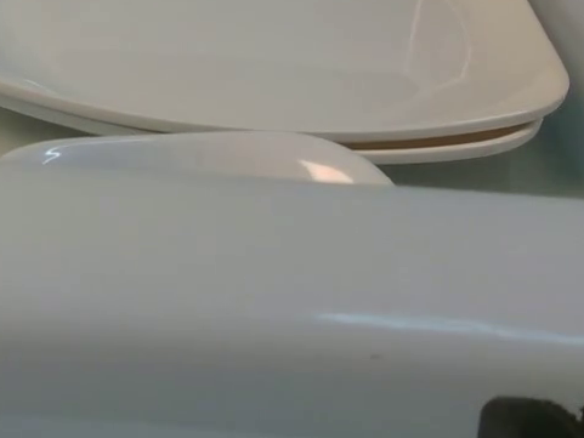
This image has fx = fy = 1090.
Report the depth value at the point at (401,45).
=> 44.8 cm
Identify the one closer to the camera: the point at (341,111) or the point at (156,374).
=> The point at (156,374)
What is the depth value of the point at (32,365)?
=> 12.9 cm
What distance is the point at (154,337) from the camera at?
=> 12.9 cm
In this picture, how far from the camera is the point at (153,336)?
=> 12.9 cm
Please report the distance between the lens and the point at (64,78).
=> 39.4 cm
